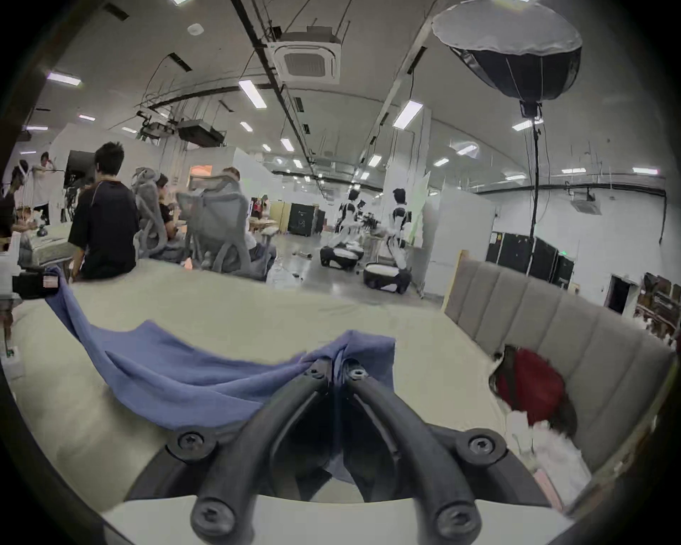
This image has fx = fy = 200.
> What's the camera depth reading for the surface at [346, 200] (metres)? Format: JSON
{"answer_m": 3.674}
> Tell me which of the surface at [253, 350] and the surface at [241, 300] sits nearer to the lens. Format: JSON
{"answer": "surface at [253, 350]"}
> When you look at this photo, can you tell me which of the two, the surface at [357, 249] or the surface at [209, 251], is positioned farther away from the camera that took it? Format: JSON
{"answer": "surface at [357, 249]"}
> What's the straight distance from the surface at [346, 200] over to the surface at [209, 251] (metres)? Format: JSON
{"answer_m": 3.019}
> What depth does the camera see the surface at [438, 406] at (metres)? Format: JSON
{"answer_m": 0.390}
> What distance separates the surface at [196, 132] from the camera (metres)? Format: JSON
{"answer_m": 4.214}
> Length of the straight line joining the surface at [253, 350] and the surface at [241, 300] (metres)? Format: JSON
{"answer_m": 0.329}
